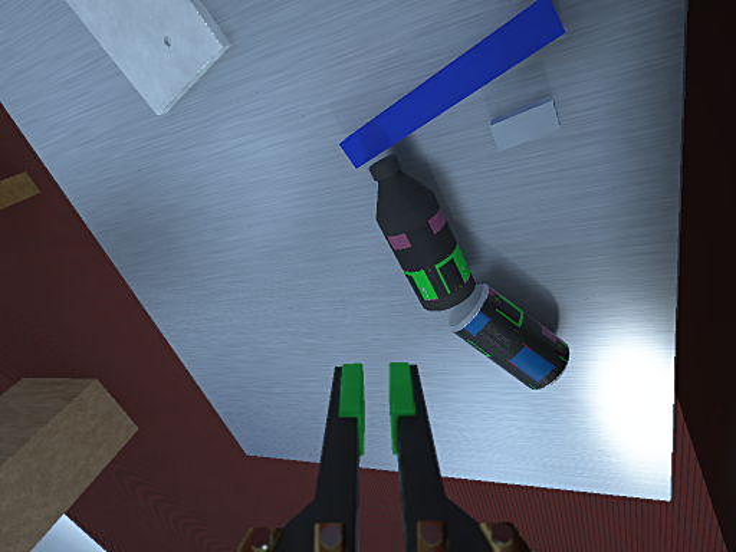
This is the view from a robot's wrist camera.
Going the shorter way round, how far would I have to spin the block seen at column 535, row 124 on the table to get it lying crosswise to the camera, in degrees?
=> About 28°.
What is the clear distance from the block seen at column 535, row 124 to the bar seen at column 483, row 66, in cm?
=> About 3cm.
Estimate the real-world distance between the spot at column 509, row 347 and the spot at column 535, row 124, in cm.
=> About 22cm.
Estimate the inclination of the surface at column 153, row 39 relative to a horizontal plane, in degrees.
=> About 0°.
